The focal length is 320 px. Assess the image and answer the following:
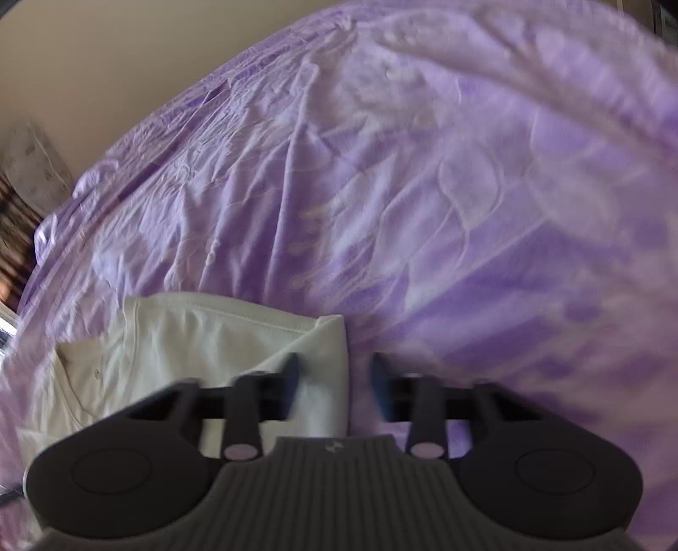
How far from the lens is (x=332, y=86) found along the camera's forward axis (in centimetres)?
30.7

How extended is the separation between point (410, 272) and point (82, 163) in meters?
1.995

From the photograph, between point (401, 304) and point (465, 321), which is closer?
point (465, 321)

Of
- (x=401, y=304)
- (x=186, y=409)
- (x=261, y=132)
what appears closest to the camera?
(x=186, y=409)

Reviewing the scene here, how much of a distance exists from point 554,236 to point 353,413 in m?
0.119

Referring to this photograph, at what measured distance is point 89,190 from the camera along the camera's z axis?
574mm

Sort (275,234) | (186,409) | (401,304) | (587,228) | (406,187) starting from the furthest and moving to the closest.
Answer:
1. (275,234)
2. (406,187)
3. (401,304)
4. (587,228)
5. (186,409)

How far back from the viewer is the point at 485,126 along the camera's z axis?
17.0 centimetres

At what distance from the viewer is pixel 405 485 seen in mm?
46

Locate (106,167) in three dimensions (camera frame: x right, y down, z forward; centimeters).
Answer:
(-59.4, -30.7, 62.6)

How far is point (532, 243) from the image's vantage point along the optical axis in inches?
4.63

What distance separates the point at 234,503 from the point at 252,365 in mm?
143

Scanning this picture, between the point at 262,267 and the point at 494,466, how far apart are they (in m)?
0.190

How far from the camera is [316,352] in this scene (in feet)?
0.468

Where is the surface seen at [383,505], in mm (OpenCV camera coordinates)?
(8, 36, 42)

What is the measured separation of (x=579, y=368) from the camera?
8.2cm

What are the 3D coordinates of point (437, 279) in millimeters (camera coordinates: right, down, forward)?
(47, -3, 141)

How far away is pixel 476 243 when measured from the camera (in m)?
0.136

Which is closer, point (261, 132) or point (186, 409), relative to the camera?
point (186, 409)

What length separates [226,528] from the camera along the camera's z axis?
0.117 ft

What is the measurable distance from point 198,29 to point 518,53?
150.7 cm

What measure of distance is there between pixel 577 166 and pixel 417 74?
0.617 feet
